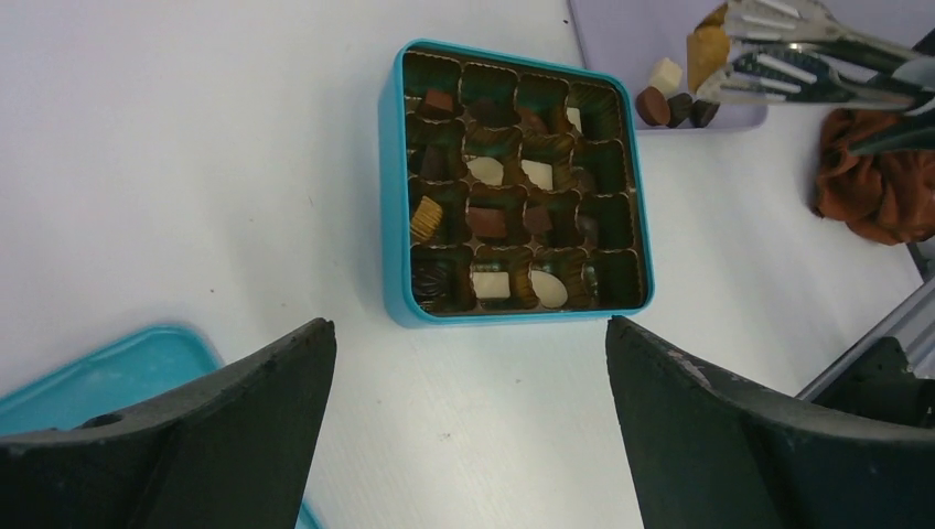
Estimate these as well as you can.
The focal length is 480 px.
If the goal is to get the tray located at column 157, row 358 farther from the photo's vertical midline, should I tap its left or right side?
right

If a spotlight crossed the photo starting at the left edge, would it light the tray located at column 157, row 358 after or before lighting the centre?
before

